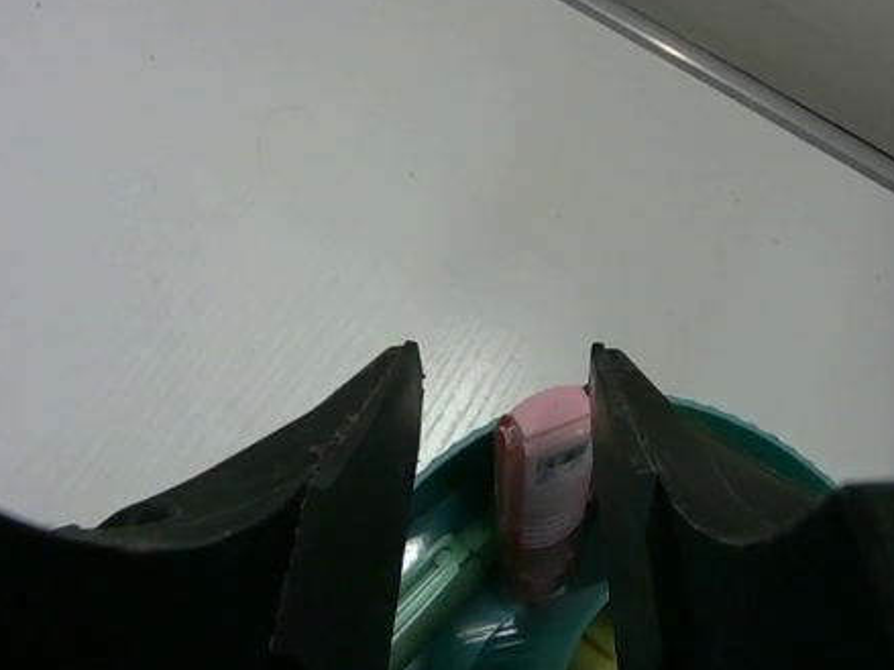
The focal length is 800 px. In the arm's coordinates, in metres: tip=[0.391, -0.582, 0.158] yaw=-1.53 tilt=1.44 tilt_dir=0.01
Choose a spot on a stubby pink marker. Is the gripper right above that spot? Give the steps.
Stubby pink marker: at (542, 438)
Spot straight below the gripper: (468, 443)
Gap right in the image ≈ 0.014 m
Gap up in the image ≈ -0.004 m
Image right, in the arm's axes = (cos(yaw), sin(yaw)) = (cos(-1.53), sin(-1.53)) = (0.041, -0.999)
Image up, in the arm's axes = (-sin(yaw), cos(yaw)) = (0.999, 0.041)
Move = gap right × image right + gap up × image up = 0.014 × (0.041, -0.999) + (-0.004) × (0.999, 0.041) = (-0.003, -0.014) m
New position = tip + move = (0.391, -0.582) + (-0.003, -0.014) = (0.388, -0.596) m
Distance to move = √((-0.003)² + (-0.014)²) = 0.014 m
Lined up (within 0.02 m)? 0.014 < 0.02, so yes
